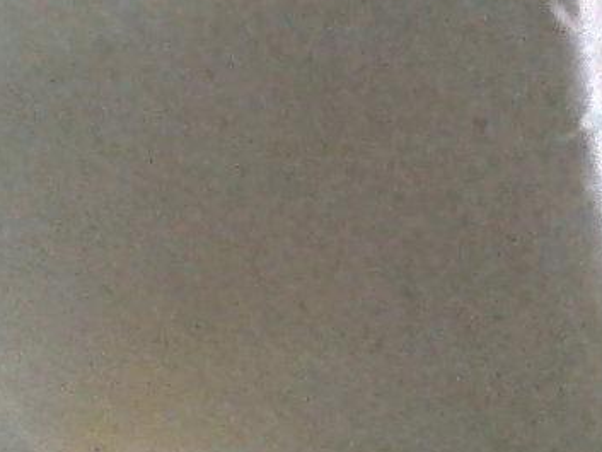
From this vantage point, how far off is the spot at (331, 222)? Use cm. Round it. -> It's 7 centimetres away.
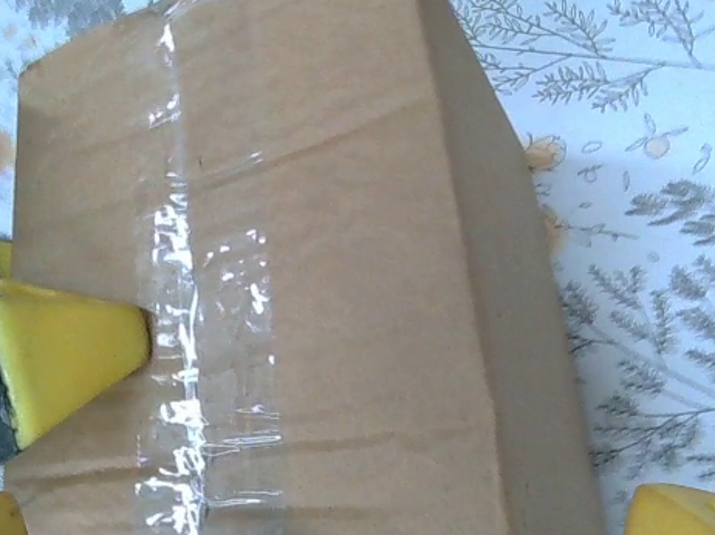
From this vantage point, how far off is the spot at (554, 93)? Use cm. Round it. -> It's 29 centimetres away.
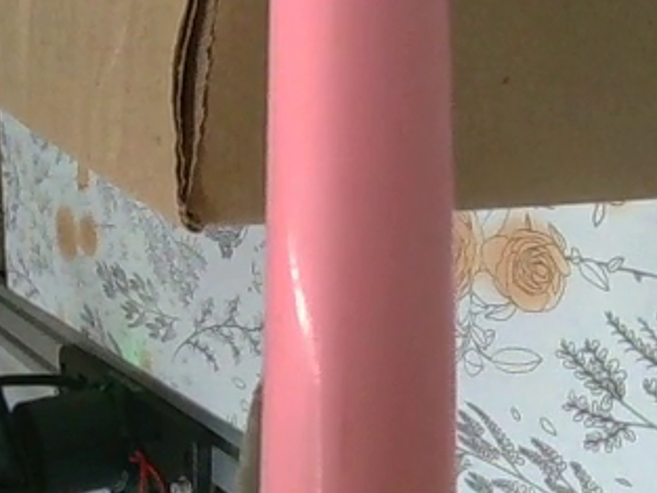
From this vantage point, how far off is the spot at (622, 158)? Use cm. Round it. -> It's 15 centimetres away.
